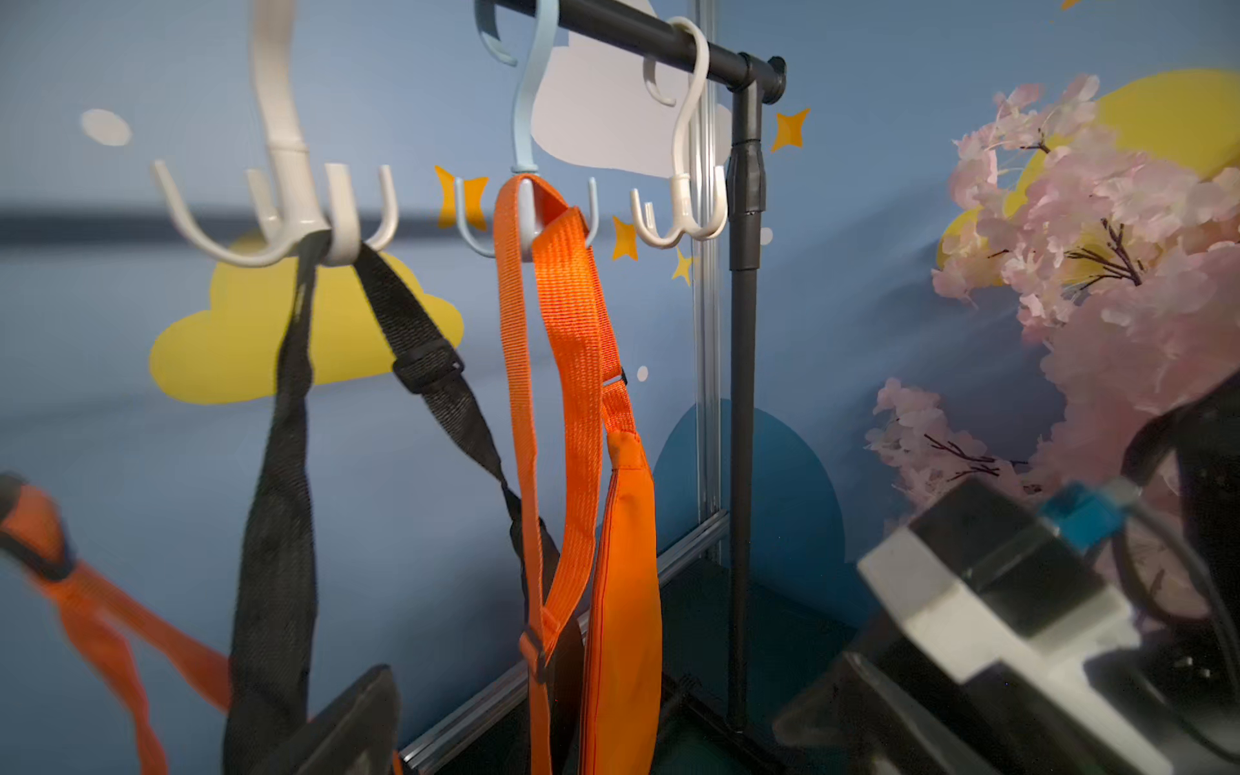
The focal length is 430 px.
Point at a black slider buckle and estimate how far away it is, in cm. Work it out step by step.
Location: (415, 372)
Endpoints: (400, 380), (456, 352)
Size in pixels = sqrt((456 - 400)**2 + (380 - 352)**2) = 63 px
Physical size ~ 2.7 cm
Depth = focal length * physical size / size in pixels = 430 * 2.7 / 63 = 18.4 cm
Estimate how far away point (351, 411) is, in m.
0.423
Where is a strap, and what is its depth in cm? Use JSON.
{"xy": [278, 595], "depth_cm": 17.4}
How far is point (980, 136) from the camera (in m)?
0.400
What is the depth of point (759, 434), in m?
0.802
